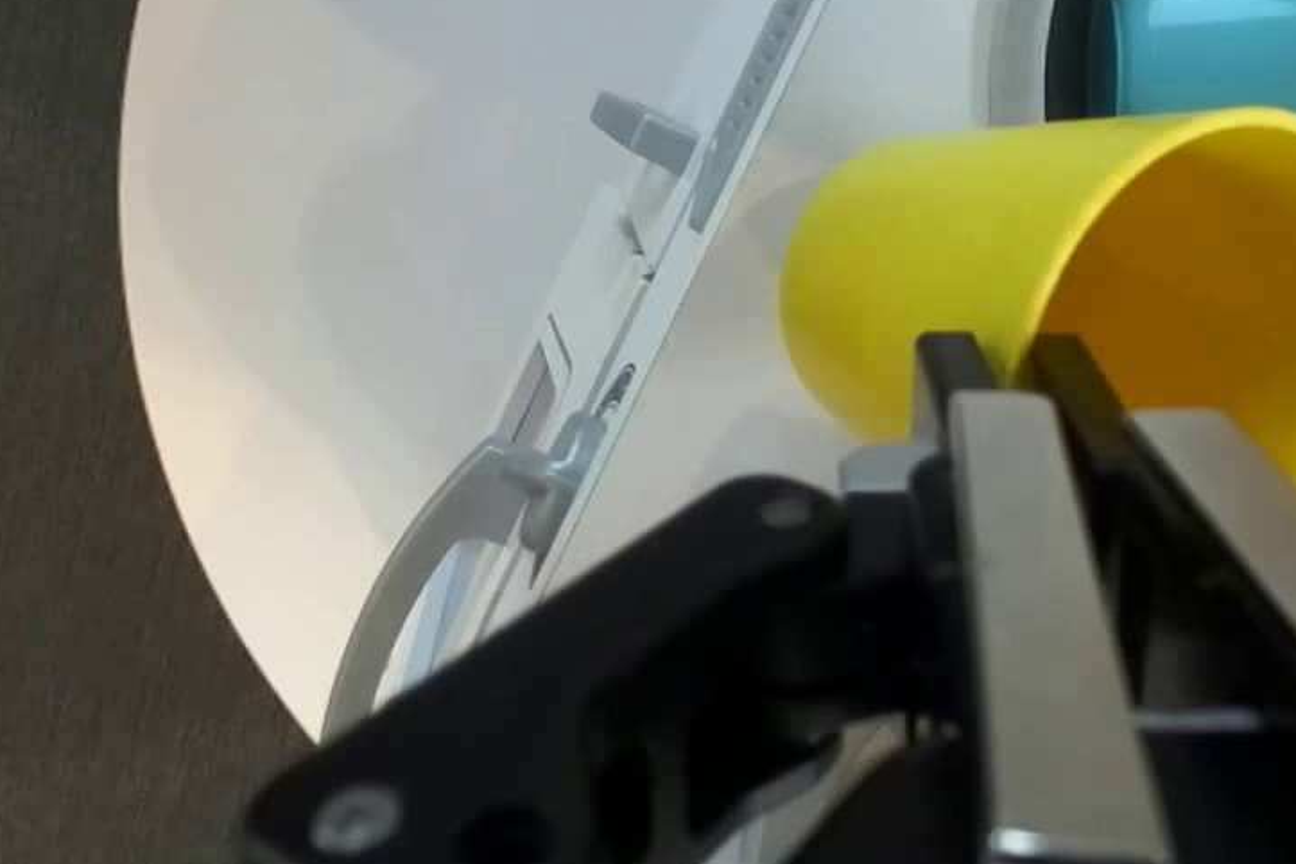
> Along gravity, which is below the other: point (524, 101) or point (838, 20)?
point (524, 101)
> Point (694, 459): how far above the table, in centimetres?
41.9
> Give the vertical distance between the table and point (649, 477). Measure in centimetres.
41.9
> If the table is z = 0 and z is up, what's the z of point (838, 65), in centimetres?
41.7
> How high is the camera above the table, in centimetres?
67.7
